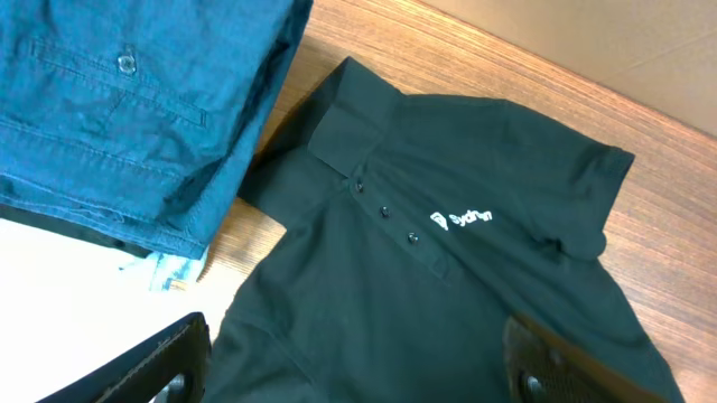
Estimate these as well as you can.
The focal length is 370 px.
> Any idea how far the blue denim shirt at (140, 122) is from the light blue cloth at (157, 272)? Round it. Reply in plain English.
Somewhere around 5 inches.
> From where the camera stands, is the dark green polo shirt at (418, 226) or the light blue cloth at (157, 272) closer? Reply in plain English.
Should be the light blue cloth.
